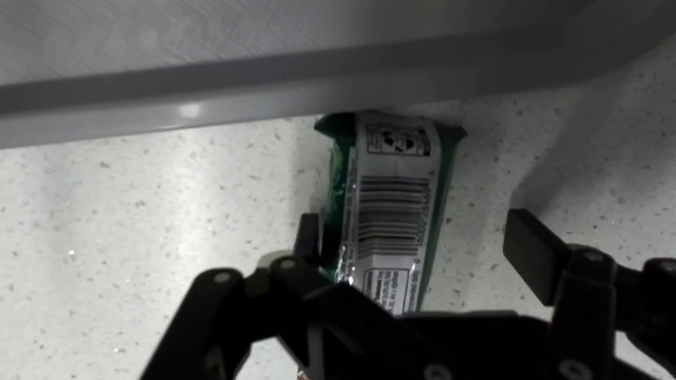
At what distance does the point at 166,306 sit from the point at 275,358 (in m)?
0.058

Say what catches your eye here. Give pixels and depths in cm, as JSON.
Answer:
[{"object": "green-wrapped bar", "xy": [393, 211], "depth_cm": 14.1}, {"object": "grey tray", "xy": [264, 97], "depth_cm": 12.8}]

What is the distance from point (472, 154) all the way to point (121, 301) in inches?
6.66

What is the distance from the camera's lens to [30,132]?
0.131 meters

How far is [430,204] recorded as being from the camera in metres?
0.140

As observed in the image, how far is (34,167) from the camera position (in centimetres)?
15.4

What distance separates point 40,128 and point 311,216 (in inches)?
3.85

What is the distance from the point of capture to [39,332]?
0.182m

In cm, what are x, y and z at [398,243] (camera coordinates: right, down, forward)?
(2.1, 2.2, 14.5)

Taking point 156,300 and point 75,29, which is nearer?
point 75,29

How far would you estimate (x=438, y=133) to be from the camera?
0.141m

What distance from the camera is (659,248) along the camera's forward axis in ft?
0.568

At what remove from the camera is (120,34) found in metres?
0.134

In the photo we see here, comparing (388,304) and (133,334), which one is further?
(133,334)

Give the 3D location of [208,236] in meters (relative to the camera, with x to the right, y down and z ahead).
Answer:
(-0.058, 0.022, 0.167)

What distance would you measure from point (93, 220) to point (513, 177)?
17.7 centimetres

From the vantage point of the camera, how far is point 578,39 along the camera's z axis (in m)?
0.130
